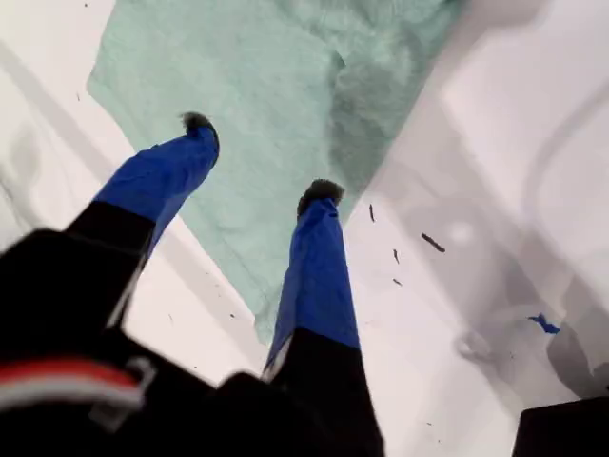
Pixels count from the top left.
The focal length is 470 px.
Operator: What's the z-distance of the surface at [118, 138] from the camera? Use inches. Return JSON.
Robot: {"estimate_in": 15.9}
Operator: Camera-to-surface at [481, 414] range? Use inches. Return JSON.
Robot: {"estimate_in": 11.8}
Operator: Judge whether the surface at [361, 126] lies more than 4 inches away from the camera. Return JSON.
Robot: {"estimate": true}
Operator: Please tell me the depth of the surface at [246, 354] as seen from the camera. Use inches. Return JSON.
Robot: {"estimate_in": 15.5}
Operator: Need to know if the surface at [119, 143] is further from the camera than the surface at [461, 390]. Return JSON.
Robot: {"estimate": true}
